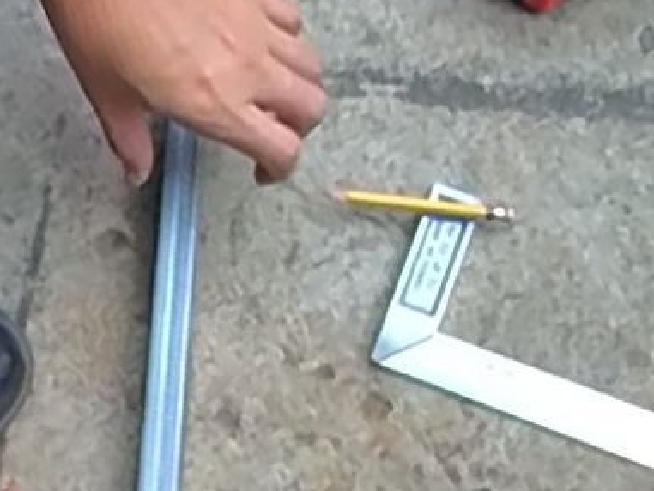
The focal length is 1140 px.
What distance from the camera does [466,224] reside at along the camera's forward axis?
60.0 cm

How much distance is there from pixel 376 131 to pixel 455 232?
0.073 metres

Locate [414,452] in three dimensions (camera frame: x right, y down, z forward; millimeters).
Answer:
(44, 105, 578)

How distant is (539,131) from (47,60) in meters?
0.278

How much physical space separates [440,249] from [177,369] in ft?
0.494

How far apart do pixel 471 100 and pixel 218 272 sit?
169 mm

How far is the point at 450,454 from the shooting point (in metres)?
0.577

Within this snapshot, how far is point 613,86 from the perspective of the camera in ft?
2.076

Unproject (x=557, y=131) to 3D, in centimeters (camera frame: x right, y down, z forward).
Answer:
(12.6, -6.3, 62.5)

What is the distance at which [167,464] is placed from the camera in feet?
1.815

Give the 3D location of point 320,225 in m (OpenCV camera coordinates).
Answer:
(-0.004, -0.011, 0.610)

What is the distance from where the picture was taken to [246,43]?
52.1 cm

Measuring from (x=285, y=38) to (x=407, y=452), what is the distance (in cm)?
21.6

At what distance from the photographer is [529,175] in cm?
61.9

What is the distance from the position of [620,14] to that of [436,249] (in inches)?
6.97

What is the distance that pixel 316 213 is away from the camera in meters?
0.612

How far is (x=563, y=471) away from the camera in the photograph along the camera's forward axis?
0.576m

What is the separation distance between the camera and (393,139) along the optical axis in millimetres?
623
